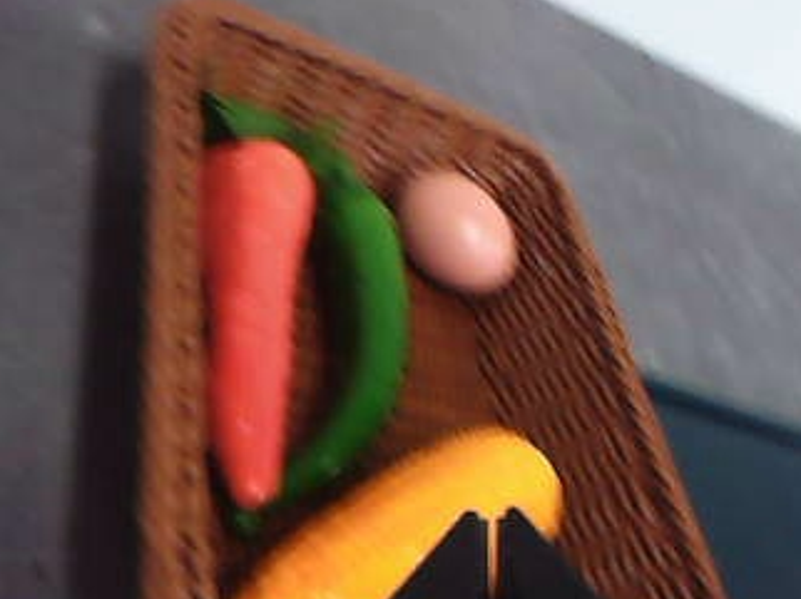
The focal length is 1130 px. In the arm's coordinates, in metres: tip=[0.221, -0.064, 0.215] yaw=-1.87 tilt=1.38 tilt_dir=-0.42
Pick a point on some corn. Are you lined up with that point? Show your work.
Corn: pixel (379, 548)
Going straight down, the gripper lands: below the picture
Gap right in the picture ≈ 0.050 m
Gap up in the picture ≈ 0.130 m
Picture right, in the arm's axes = (cos(yaw), sin(yaw)) = (cos(-1.87), sin(-1.87)) = (-0.295, -0.956)
Picture up, in the arm's axes = (-sin(yaw), cos(yaw)) = (0.956, -0.295)
Move = gap right × picture right + gap up × picture up = 0.050 × (-0.295, -0.956) + 0.130 × (0.956, -0.295) = (0.110, -0.086) m
New position = tip + move = (0.221, -0.064) + (0.110, -0.086) = (0.331, -0.150) m
Length of the move = √(0.110² + (-0.086)²) = 0.140 m
Lined up (within 0.02 m)? 0.140 ≥ 0.02, so no
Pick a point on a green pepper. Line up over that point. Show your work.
Green pepper: pixel (364, 329)
Going straight down, the gripper lands: below the picture
Gap right in the picture ≈ 0.038 m
Gap up in the picture ≈ 0.233 m
Picture right, in the arm's axes = (cos(yaw), sin(yaw)) = (cos(-1.87), sin(-1.87)) = (-0.295, -0.956)
Picture up, in the arm's axes = (-sin(yaw), cos(yaw)) = (0.956, -0.295)
Move = gap right × picture right + gap up × picture up = 0.038 × (-0.295, -0.956) + 0.233 × (0.956, -0.295) = (0.212, -0.105) m
New position = tip + move = (0.221, -0.064) + (0.212, -0.105) = (0.433, -0.169) m
Length of the move = √(0.212² + (-0.105)²) = 0.237 m
Lined up already (within 0.02 m)? 0.237 ≥ 0.02, so no
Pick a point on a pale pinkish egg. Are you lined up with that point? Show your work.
Pale pinkish egg: pixel (458, 234)
Going straight down, the gripper lands: below the picture
Gap right in the picture ≈ 0.071 m
Gap up in the picture ≈ 0.314 m
Picture right, in the arm's axes = (cos(yaw), sin(yaw)) = (cos(-1.87), sin(-1.87)) = (-0.295, -0.956)
Picture up, in the arm's axes = (-sin(yaw), cos(yaw)) = (0.956, -0.295)
Move = gap right × picture right + gap up × picture up = 0.071 × (-0.295, -0.956) + 0.314 × (0.956, -0.295) = (0.279, -0.161) m
New position = tip + move = (0.221, -0.064) + (0.279, -0.161) = (0.500, -0.225) m
Length of the move = √(0.279² + (-0.161)²) = 0.322 m
Lined up (within 0.02 m)? 0.322 ≥ 0.02, so no
